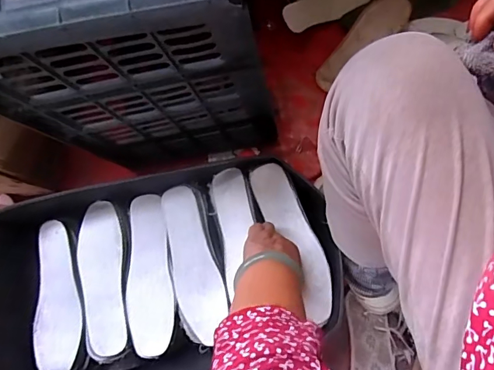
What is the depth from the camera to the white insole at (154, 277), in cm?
62.7
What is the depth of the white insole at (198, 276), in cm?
61.8
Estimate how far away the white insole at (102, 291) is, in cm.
62.2
